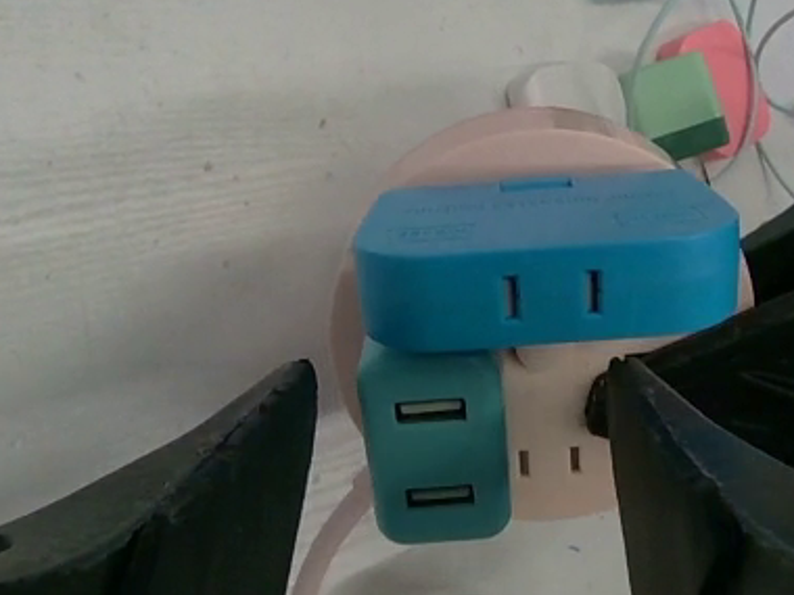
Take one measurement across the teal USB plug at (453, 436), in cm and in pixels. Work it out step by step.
Real size: about 2.5 cm
Edge pixels: (367, 445), (504, 432)
Apparent size = sqrt((504 - 367)^2 + (445 - 432)^2) = 138 px
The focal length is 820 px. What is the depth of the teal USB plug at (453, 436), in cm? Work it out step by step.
Depth = focal length * real size / apparent size = 820 * 2.5 / 138 = 14.9 cm
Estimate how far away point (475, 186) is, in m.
0.17
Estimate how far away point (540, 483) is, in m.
0.20
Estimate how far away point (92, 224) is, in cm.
23.0
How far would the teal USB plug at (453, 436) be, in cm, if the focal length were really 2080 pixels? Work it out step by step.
Depth = focal length * real size / apparent size = 2080 * 2.5 / 138 = 37.7 cm
